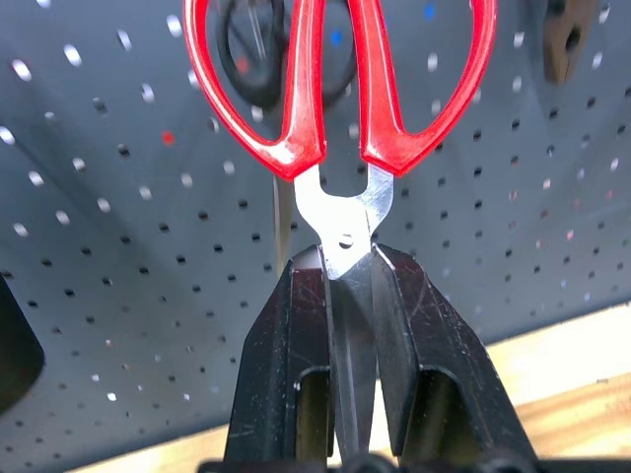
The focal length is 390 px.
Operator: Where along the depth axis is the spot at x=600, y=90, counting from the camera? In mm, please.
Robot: About 234 mm
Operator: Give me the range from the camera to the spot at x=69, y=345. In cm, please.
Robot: About 27.5 cm
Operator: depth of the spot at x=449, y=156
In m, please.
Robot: About 0.240 m
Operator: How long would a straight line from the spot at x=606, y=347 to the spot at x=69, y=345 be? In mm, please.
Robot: About 409 mm
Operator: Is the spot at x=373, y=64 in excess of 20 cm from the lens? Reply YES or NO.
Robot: NO
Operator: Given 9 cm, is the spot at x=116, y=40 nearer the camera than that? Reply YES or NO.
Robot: NO
